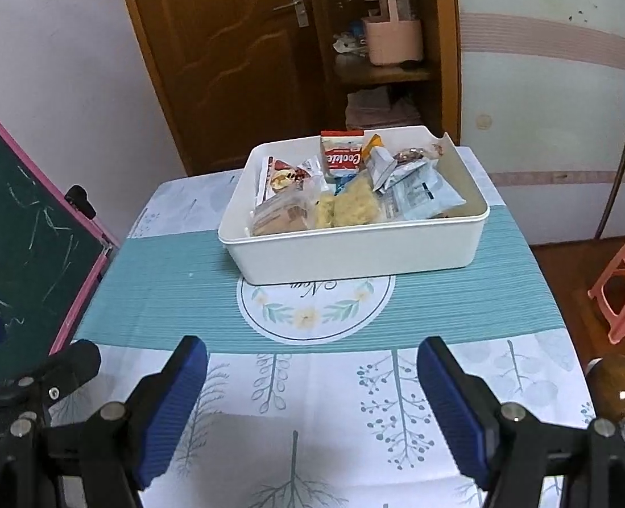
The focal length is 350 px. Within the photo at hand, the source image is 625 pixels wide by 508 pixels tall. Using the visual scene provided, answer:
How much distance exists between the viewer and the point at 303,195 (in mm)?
460

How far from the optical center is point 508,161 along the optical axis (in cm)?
101.0

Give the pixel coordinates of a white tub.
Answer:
(356, 249)

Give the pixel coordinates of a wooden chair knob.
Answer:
[615, 385]

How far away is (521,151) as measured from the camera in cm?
97.6

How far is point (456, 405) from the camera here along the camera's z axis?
3.27 inches

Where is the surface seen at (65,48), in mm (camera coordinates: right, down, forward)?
(-925, -766, 883)

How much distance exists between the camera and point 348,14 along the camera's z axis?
1233 millimetres

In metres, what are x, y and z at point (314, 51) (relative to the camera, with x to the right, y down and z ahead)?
(0.008, -0.916, 1.387)

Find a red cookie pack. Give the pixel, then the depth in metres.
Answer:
(340, 155), 0.547 metres

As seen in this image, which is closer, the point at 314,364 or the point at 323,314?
the point at 314,364

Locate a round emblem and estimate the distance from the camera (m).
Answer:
(317, 306), 0.413 m

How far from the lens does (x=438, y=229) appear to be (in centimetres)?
35.8

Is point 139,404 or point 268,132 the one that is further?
point 268,132

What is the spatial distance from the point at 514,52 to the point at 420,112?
18.48 inches

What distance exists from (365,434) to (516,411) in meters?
0.251

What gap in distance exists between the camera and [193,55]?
1.414 meters

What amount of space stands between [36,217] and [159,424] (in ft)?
2.778

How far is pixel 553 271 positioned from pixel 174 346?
53.59 inches

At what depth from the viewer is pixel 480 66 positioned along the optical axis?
0.805 meters

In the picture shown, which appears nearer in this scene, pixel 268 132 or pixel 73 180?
pixel 73 180
